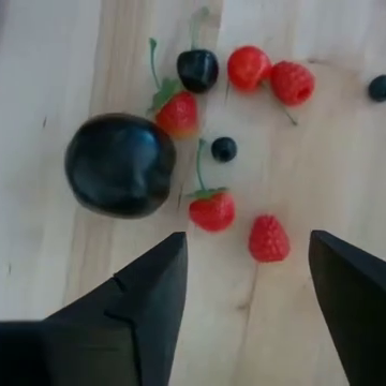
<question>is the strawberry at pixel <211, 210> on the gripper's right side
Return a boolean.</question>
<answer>False</answer>
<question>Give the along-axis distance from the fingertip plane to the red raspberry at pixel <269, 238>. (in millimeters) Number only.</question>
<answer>80</answer>
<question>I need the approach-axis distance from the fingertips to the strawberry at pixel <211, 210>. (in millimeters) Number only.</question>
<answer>86</answer>
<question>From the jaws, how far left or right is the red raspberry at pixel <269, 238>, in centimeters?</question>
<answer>right: 1.5</answer>
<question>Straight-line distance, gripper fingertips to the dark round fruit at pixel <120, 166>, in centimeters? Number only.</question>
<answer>8.9</answer>
